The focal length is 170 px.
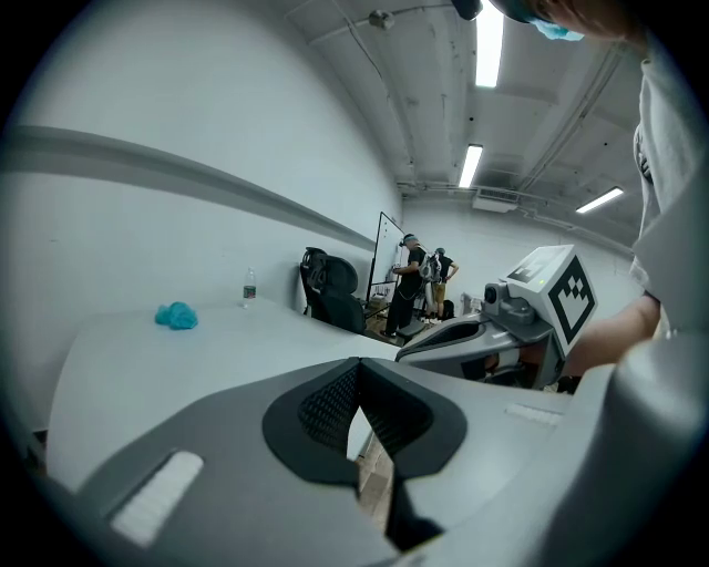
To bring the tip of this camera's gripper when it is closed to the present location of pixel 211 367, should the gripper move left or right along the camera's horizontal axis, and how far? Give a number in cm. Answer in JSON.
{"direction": "left", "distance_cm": 40.4}

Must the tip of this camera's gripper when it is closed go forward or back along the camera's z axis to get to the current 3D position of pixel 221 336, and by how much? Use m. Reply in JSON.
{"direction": "forward", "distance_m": 0.380}

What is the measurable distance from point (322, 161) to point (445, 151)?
232.5 centimetres

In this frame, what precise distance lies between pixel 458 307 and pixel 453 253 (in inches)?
53.48

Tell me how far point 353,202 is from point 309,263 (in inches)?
44.89

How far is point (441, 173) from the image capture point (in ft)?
9.66

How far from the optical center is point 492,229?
11.185 feet

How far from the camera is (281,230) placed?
1.29 m

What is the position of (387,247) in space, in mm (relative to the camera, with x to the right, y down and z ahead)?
(390, -442, 2190)

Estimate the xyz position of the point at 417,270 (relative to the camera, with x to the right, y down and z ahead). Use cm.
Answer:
(82.5, -13.6, 225.6)

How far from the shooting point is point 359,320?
0.70 m

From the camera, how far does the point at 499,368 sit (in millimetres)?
98

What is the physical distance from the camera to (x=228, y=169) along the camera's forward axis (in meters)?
0.69

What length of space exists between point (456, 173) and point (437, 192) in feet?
3.70

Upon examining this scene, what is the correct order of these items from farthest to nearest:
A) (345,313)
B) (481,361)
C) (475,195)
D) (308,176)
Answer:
(475,195), (308,176), (345,313), (481,361)

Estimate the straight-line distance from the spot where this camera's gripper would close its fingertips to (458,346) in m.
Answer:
0.07

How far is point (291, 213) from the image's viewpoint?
134.4 cm

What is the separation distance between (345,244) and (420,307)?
2649 millimetres

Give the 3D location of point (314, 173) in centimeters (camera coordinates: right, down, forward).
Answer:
(-38.8, -95.1, 130.8)

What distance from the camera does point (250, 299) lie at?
0.79 m

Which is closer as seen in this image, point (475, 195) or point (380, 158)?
point (380, 158)

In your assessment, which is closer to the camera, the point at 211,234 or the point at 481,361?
the point at 481,361

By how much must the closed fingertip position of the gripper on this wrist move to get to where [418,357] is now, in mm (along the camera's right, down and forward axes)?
(41, 9, 15)

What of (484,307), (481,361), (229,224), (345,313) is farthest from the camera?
(229,224)

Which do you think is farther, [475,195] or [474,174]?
[475,195]

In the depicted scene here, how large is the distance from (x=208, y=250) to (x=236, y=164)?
1.762ft

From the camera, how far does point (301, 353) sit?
0.52 metres
